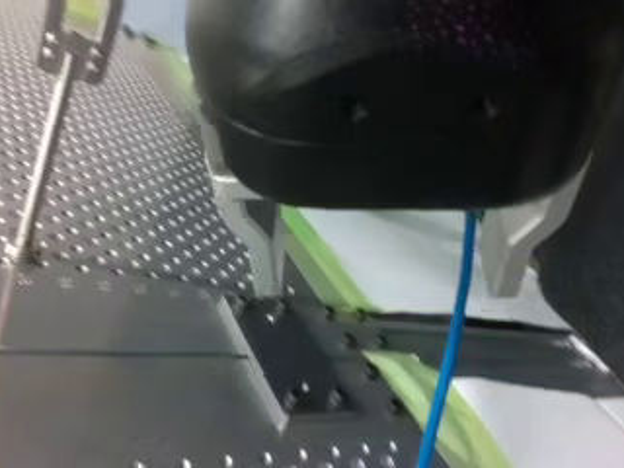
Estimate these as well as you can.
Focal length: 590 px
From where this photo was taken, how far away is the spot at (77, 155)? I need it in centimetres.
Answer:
roughly 46.7 centimetres
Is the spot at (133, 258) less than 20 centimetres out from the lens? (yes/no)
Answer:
no
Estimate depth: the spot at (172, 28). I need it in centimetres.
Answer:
roughly 99.4 centimetres
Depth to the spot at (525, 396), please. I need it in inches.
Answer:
roughly 16.9 inches
